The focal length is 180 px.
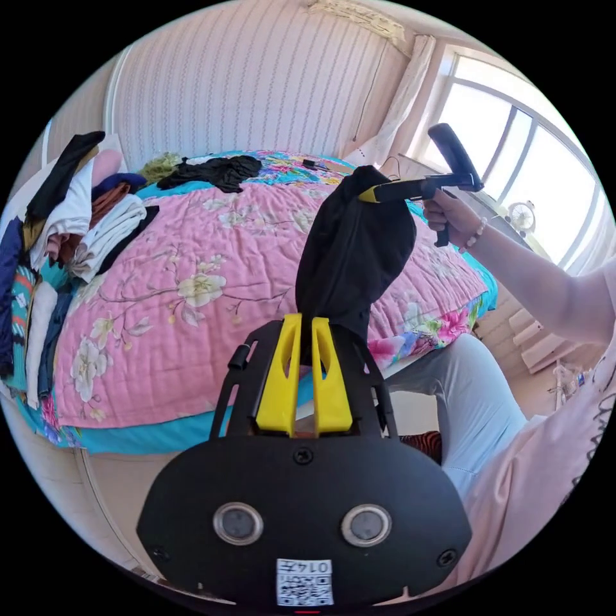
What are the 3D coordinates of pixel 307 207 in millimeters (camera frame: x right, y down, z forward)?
(-12, -441, 677)

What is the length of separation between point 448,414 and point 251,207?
923mm

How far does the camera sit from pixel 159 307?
0.31 m

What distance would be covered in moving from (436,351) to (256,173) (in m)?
1.31

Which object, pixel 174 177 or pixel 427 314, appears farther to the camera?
pixel 174 177

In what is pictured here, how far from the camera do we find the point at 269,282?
0.41m

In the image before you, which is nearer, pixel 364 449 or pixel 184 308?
pixel 364 449

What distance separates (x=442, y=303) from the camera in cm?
51.1

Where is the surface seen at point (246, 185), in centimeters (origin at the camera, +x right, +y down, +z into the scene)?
(-31.7, -63.9, 73.2)

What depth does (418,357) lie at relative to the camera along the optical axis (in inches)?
18.33

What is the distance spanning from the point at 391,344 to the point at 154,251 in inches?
26.94

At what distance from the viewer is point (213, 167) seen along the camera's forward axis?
0.81 m

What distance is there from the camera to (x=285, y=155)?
1.35 meters

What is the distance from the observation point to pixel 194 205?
56.2cm

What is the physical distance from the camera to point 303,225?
0.61 meters

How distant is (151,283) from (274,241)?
0.36 m

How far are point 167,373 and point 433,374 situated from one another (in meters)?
0.71

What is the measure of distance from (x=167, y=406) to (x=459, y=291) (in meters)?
0.95

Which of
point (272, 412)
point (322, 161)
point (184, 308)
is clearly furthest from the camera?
point (322, 161)

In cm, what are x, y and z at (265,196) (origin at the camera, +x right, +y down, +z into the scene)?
(-18.8, -49.6, 65.5)

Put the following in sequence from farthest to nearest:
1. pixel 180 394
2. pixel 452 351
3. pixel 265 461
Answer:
1. pixel 452 351
2. pixel 180 394
3. pixel 265 461

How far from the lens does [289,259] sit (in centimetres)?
47.1

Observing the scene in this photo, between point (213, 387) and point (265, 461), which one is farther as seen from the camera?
point (213, 387)
